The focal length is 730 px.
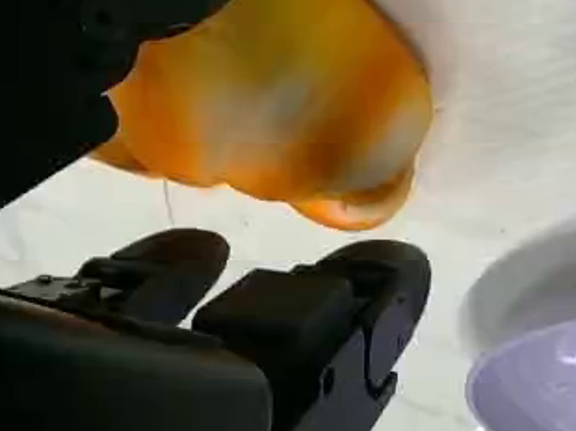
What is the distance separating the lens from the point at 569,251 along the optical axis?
0.735 ft

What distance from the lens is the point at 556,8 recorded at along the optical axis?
0.503ft

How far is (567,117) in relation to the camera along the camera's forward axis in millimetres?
178

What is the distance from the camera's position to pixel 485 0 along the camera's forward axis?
159mm

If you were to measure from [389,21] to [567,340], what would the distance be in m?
0.147

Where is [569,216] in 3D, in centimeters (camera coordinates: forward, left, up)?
(21.0, -8.1, 0.0)

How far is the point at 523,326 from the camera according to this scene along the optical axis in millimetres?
222

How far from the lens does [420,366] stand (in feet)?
1.135

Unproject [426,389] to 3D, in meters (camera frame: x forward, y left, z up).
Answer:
(0.365, -0.069, -0.087)

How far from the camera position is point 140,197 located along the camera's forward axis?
0.994 ft

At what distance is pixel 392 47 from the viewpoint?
0.551 feet

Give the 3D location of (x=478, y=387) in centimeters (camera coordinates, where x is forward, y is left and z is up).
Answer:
(27.1, -7.1, -6.4)

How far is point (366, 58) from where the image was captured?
0.164m
